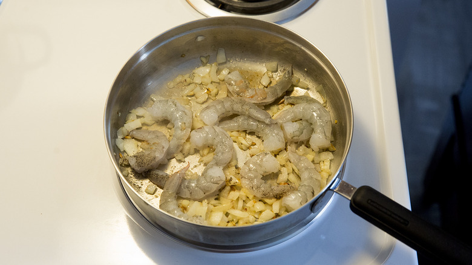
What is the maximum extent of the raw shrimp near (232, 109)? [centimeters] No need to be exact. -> Around 7 centimeters, longest side.
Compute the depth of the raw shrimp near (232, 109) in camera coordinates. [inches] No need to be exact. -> I'd estimate 24 inches.
